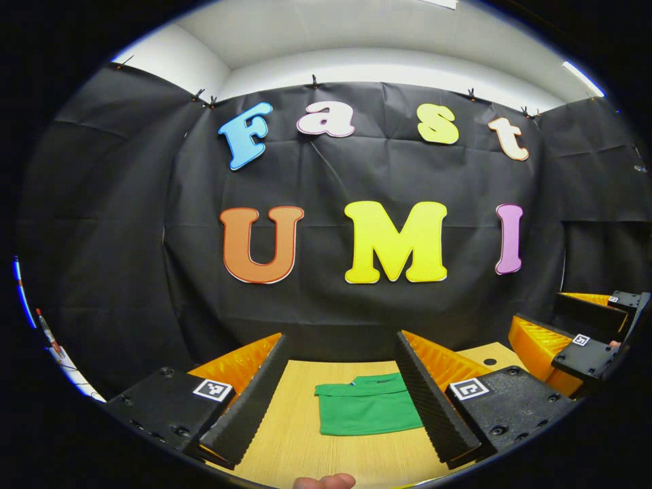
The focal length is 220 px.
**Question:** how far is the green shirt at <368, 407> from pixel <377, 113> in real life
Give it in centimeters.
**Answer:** approximately 113.7 centimeters

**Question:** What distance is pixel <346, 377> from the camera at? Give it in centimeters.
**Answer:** approximately 54.9 centimeters

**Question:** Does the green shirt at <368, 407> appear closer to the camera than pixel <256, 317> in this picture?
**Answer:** yes

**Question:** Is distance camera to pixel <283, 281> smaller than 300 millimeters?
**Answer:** no

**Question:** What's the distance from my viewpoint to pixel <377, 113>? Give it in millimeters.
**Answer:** approximately 729 millimeters

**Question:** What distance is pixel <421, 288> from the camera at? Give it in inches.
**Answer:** approximately 25.2 inches

